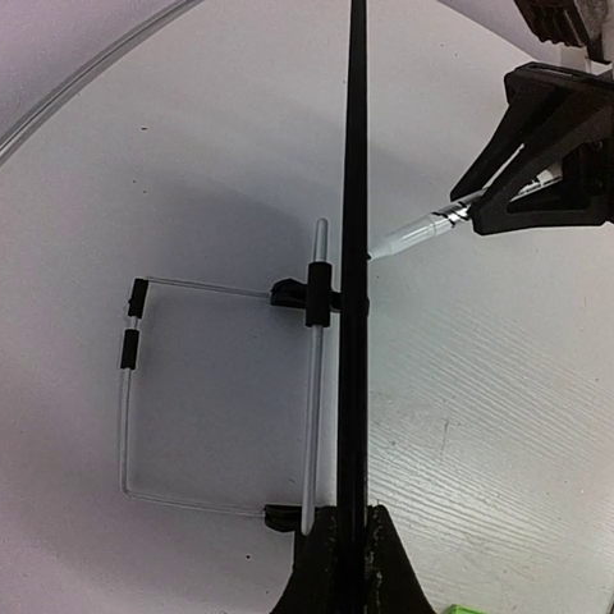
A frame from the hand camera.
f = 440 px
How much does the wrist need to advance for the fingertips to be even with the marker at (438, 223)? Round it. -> Around 11 cm forward.
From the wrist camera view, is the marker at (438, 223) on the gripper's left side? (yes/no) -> no
